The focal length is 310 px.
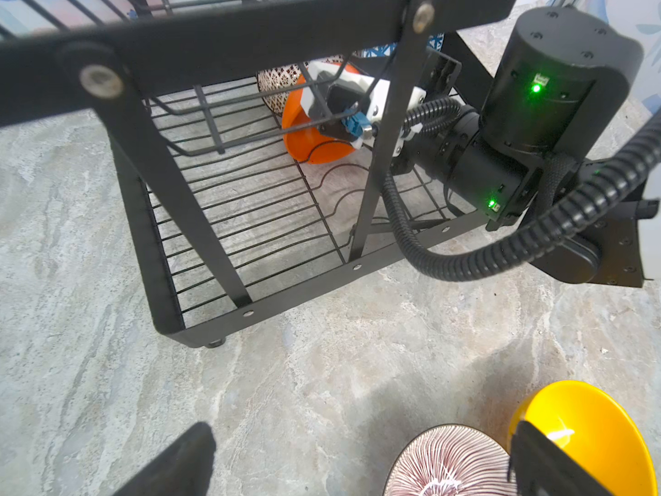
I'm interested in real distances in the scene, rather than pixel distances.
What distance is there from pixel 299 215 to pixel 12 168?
293mm

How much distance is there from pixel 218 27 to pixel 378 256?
211mm

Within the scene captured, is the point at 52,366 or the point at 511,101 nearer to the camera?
the point at 511,101

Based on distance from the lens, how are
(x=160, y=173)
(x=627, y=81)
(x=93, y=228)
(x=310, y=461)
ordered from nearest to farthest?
(x=160, y=173), (x=627, y=81), (x=310, y=461), (x=93, y=228)

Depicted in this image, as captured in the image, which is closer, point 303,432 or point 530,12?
point 530,12

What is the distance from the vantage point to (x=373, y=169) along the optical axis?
0.17m

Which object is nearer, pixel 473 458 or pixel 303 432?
pixel 473 458

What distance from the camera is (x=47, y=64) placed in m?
0.08

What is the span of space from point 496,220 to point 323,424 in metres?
0.22

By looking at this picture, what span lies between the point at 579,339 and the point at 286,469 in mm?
324

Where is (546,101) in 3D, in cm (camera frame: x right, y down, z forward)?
(11.6, -7.3, 15.6)

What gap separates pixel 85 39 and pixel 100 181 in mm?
333

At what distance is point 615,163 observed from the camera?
94 millimetres

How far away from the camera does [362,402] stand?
276mm

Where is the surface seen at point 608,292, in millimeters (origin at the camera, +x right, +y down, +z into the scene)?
(335, 50, 332)

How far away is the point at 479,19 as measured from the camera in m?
0.12

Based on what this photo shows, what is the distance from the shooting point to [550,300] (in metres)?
0.33

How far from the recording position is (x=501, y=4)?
114 millimetres

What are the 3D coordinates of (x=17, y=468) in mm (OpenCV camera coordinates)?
(-232, 155, 250)

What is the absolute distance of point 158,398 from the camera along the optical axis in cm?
27.2

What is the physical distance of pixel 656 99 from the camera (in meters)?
0.50

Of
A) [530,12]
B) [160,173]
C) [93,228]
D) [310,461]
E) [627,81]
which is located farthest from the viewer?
[93,228]
